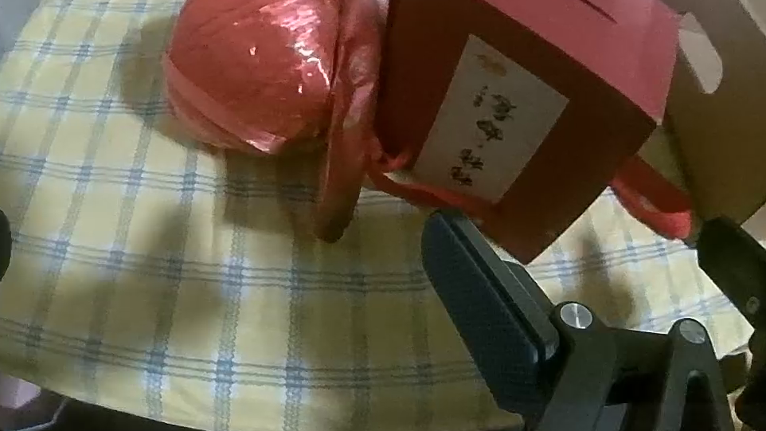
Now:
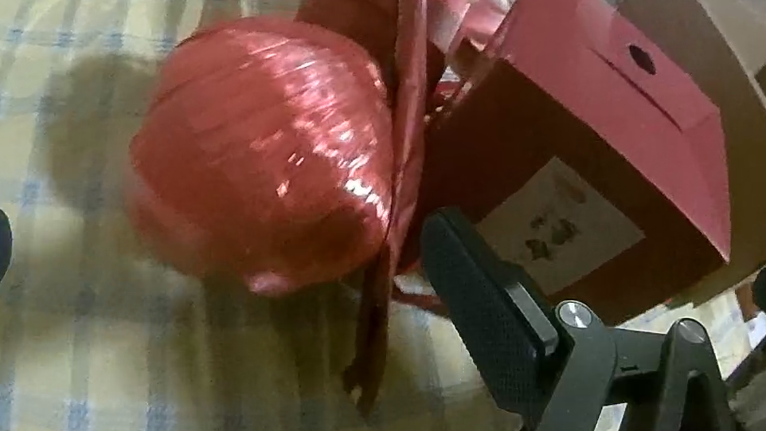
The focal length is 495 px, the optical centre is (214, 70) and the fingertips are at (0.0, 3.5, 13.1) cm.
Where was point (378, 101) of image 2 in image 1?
[328, 1]
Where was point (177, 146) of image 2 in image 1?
[187, 39]
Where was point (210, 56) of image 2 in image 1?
out of view
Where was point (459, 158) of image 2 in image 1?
[416, 59]
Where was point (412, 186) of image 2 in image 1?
[369, 68]
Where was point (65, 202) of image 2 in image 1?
[130, 111]
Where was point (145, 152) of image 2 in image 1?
[174, 51]
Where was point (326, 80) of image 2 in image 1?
out of view
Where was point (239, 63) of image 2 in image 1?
out of view
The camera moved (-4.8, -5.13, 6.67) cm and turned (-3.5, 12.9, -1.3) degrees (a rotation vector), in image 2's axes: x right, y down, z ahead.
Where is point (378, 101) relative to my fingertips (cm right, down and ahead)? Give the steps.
Match in image 1: (328, 1)
Lens distortion: small
Corrected for the turn = (328, 1) rotated by (3.5, -12.9, 1.3) degrees = (217, -27)
Parallax in x = 217 - 378 = -161 px
Pixels from centre = 217 - 214 = 3 px
Depth = (focal length × move right - pixels from centre × move ahead) / parallax = (495 × (-4.8) - 3 × 6.67) / (-161) = (-2376 - 20.01) / (-161) = -2396.01 / (-161) = 14.9 cm
Right of the camera ≈ 5.1 cm
Down from the camera ≈ 1.0 cm
Offset = (right, down, depth) - fingertips = (5.1, 1.0, 14.9) - (0.0, 3.5, 13.1) = (5.1, -2.5, 1.8) cm
Between the fingers? no
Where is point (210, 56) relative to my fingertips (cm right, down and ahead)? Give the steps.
Match in image 1: out of view, so can't triangulate
Depth ≈ 14.9 cm
Right of the camera = (x - centre x) × depth / focal length = (210 - 214) × 14.9 / 495 = -0.1 cm
Down from the camera = (y - centre y) × depth / focal length = (56 - 70) × 14.9 / 495 = -0.4 cm
Offset = (right, down, depth) - fingertips = (-0.1, -0.4, 14.9) - (0.0, 3.5, 13.1) = (-0.1, -3.9, 1.8) cm
Between the fingers? no
